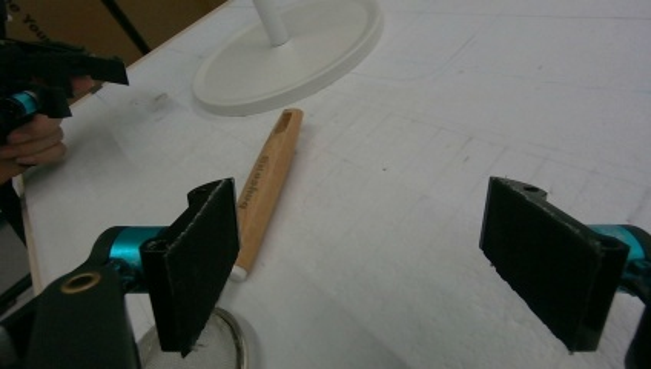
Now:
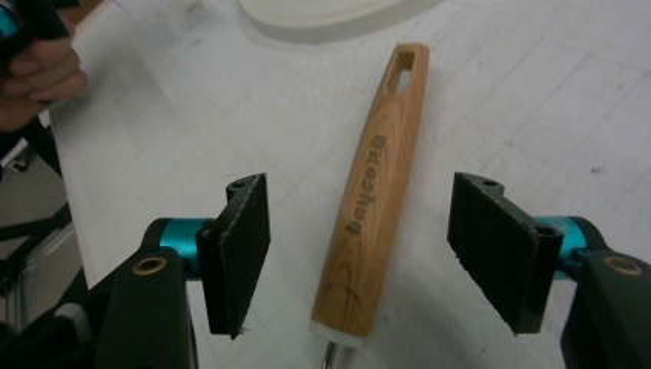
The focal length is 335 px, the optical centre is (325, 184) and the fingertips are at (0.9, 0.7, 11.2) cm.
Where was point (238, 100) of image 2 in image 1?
[185, 153]
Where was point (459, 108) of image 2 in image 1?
[322, 144]
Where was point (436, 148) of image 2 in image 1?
[306, 168]
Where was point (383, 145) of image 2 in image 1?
[266, 161]
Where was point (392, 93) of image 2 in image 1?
[276, 133]
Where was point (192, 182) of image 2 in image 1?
[143, 207]
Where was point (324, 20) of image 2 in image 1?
[248, 101]
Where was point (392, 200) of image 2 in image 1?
[269, 190]
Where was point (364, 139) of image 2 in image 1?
[257, 159]
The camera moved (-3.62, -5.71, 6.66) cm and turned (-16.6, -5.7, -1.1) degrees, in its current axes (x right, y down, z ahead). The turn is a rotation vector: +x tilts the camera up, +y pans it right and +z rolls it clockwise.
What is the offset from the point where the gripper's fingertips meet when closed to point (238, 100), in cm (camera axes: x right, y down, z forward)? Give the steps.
Match in image 1: (185, 153)
Lens distortion: small
Corrected for the turn = (185, 153) rotated by (16.6, 5.7, 1.1) degrees = (216, 50)
Disparity in y = 50 - 100 = -50 px
Pixels from centre = 50 - 184 = -134 px
Depth = (focal length * move down - pixels from centre * move ahead) / disparity = (335 * (-5.71) - (-134) * 6.66) / (-50) = (-1912.85 - (-892.44)) / (-50) = -1020.41 / (-50) = 20.4 cm
Right of the camera = (x - centre x) * depth / focal length = (238 - 325) * 20.4 / 335 = -5.3 cm
Down from the camera = (y - centre y) * depth / focal length = (100 - 184) * 20.4 / 335 = -5.1 cm
Offset = (right, down, depth) - fingertips = (-5.3, -5.1, 20.4) - (0.9, 0.7, 11.2) = (-6.2, -5.8, 9.2) cm
Would the fingertips close on that exact spot? no
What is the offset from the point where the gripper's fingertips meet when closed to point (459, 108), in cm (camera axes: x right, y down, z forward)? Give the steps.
Match in image 1: (322, 144)
Lens distortion: small
Corrected for the turn = (322, 144) rotated by (16.6, 5.7, 1.1) degrees = (359, 39)
Disparity in x = 359 - 459 = -100 px
Pixels from centre = 359 - 325 = 34 px
Depth = (focal length * move right - pixels from centre * move ahead) / disparity = (335 * (-3.62) - 34 * 6.66) / (-100) = (-1212.7 - 226.44) / (-100) = -1439.14 / (-100) = 14.4 cm
Right of the camera = (x - centre x) * depth / focal length = (459 - 325) * 14.4 / 335 = 5.8 cm
Down from the camera = (y - centre y) * depth / focal length = (108 - 184) * 14.4 / 335 = -3.3 cm
Offset = (right, down, depth) - fingertips = (5.8, -3.3, 14.4) - (0.9, 0.7, 11.2) = (4.9, -4.0, 3.2) cm
Would the fingertips close on that exact spot? no
